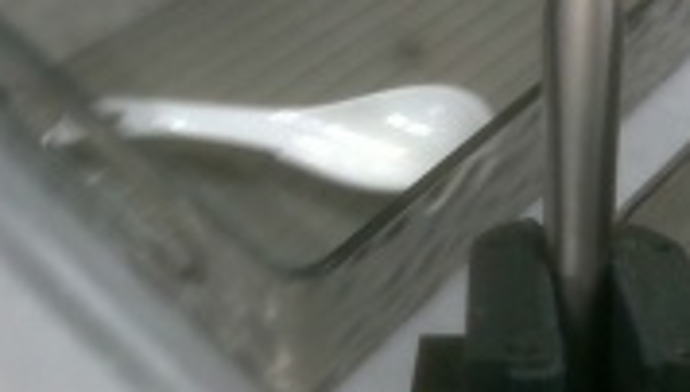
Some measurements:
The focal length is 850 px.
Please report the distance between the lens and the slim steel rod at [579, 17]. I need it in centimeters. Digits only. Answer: 8.6
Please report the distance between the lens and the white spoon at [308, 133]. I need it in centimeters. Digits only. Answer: 27.5
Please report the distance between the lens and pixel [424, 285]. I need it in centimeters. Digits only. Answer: 24.5
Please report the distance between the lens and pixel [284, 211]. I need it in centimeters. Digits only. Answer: 27.6
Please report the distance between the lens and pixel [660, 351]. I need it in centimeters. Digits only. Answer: 7.1
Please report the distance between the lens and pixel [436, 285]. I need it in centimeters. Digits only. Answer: 25.5
